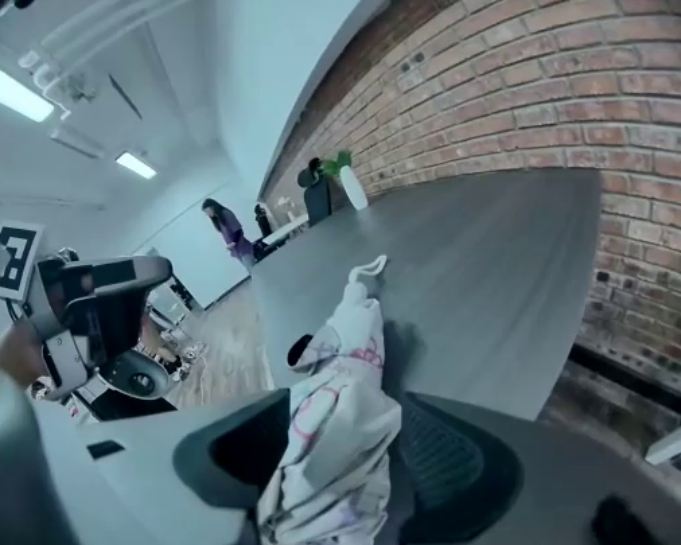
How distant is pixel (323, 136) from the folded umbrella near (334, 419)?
1.458 m
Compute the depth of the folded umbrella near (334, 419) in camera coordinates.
0.104 m
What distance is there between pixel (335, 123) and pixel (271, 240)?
1.187 m
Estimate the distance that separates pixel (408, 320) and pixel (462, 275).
0.099 m
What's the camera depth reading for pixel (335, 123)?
1.026 m
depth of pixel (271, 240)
1.882 m
